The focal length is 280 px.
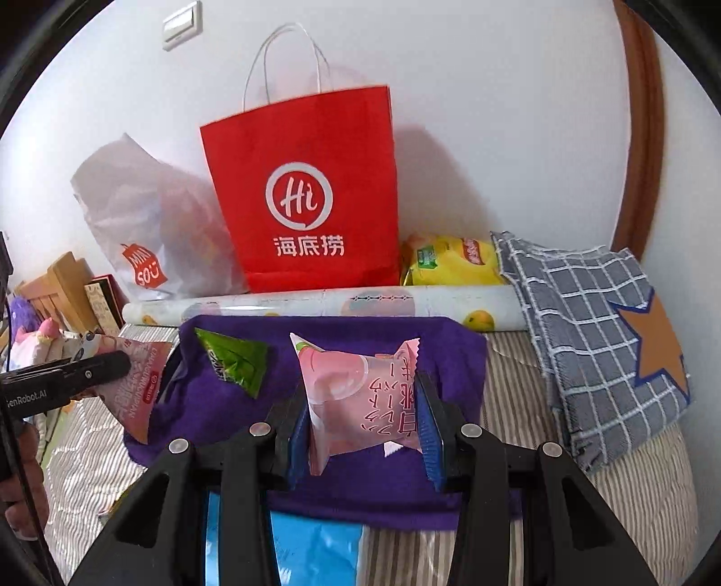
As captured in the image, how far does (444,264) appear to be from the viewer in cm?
35.3

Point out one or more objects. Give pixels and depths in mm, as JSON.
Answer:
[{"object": "red bag", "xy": [307, 199], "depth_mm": 291}, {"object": "roll", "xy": [325, 304], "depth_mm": 315}]

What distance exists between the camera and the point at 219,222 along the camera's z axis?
15.09 inches

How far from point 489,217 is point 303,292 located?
1.027 ft

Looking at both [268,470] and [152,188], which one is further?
[152,188]

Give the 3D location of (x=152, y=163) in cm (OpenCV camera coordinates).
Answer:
(-30.6, -20.5, 27.0)

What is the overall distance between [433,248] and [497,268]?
0.10m

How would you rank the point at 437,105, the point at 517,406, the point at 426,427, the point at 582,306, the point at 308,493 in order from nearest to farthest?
the point at 426,427, the point at 308,493, the point at 517,406, the point at 582,306, the point at 437,105

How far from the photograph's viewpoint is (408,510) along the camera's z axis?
0.15 m

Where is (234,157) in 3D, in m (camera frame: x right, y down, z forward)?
(-0.152, -0.173, 0.262)

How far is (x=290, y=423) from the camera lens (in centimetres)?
7.9

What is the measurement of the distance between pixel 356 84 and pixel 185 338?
41.2 centimetres

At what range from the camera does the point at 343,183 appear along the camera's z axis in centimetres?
27.3

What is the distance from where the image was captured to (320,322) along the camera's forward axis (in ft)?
1.01

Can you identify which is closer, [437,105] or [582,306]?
[582,306]

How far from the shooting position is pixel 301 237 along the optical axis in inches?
12.80

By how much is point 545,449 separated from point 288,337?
0.29 meters

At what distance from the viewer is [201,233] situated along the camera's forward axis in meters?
0.35
